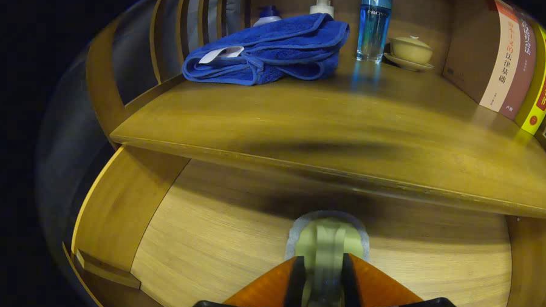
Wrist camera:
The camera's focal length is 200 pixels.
Determine whether the countertop at 354,131 or the saucer at 414,65 is closer to the camera. Tell me briefly. Should be the countertop.
Estimate the distance between the camera and the folded blue towel at 270,49. In metres, please. Tell me briefly. I'd say 0.179m.
Can you tell how much farther the camera is from the spot at 184,181 than from the spot at 237,230? In metres, please. Tell me briefly. Roughly 0.070m.
